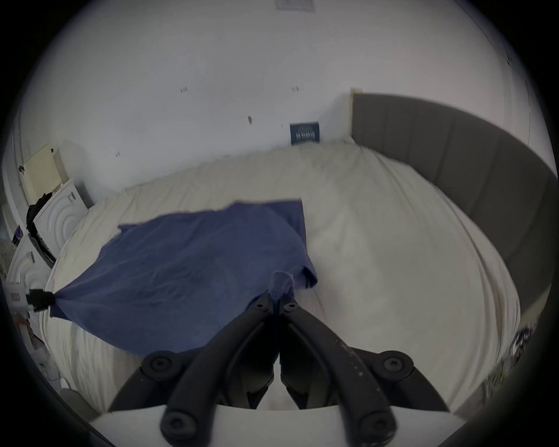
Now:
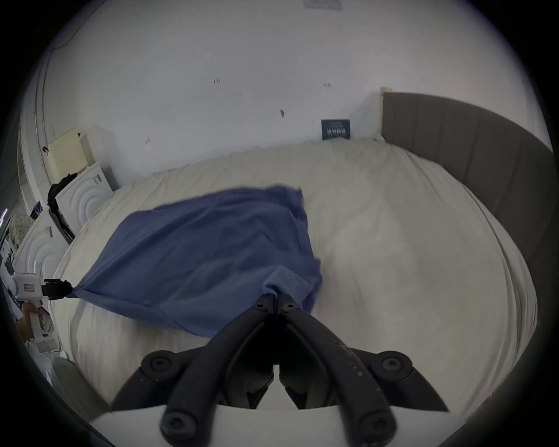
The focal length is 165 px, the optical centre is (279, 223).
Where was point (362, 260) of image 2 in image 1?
[327, 277]
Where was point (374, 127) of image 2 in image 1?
[344, 128]
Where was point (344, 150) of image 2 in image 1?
[313, 156]
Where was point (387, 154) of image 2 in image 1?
[356, 157]
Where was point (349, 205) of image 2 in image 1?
[315, 218]
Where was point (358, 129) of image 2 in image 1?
[327, 131]
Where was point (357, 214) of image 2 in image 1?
[322, 227]
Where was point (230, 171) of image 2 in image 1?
[198, 185]
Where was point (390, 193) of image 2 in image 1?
[358, 201]
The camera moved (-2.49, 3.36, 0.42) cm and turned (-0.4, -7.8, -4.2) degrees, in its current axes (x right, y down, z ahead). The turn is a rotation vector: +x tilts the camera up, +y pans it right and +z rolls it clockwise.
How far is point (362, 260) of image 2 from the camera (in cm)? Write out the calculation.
Match in image 1: (327, 277)
Lens distortion: too large to triangulate
Depth ~ 23.5 cm
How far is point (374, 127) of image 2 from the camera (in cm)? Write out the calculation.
Match in image 1: (344, 128)
Lens distortion: too large to triangulate
Depth ~ 81.3 cm
